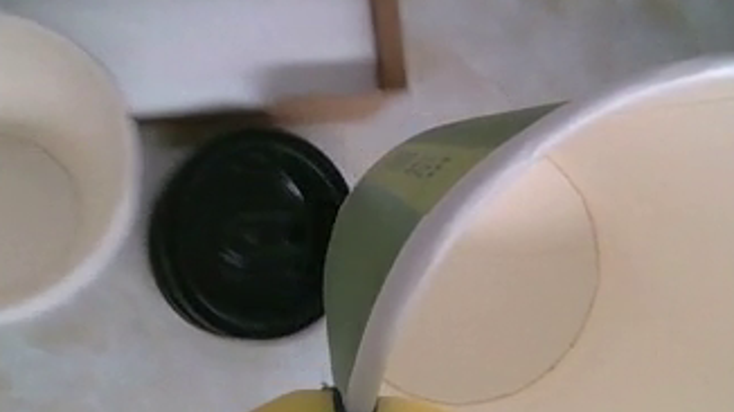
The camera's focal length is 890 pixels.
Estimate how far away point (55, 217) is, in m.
0.347
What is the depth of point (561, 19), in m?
0.506
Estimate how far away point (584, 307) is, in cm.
16.7
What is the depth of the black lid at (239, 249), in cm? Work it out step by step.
Real span ≈ 8.7 cm
Endpoints: (221, 334), (265, 130)
Span in pixels = √((265 − 221)² + (334 − 130)²) = 209 px
Distance = focal length × real span / span in pixels = 890 × 8.7 / 209 = 37.0 cm
